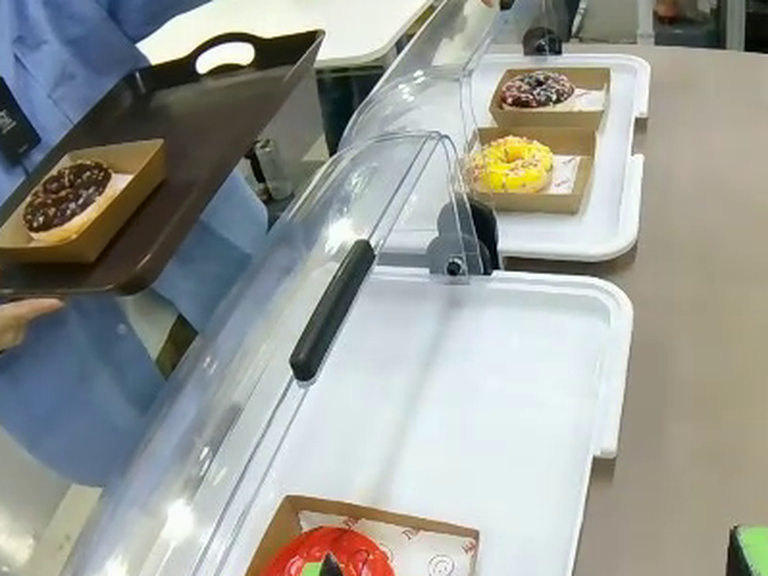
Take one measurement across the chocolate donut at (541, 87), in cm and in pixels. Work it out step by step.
True size ≈ 8.9 cm
Opposite edges: (503, 89), (574, 89)
Size in the image = 574 - 503 = 71 px
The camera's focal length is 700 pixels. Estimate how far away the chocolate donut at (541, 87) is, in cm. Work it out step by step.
Distance = focal length × true size / size in the image = 700 × 8.9 / 71 = 87.7 cm
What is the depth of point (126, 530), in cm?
31.1
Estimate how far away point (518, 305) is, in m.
0.600
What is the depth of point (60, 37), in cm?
50.3
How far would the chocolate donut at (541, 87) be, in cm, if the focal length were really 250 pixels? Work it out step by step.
Distance = focal length × true size / size in the image = 250 × 8.9 / 71 = 31.3 cm
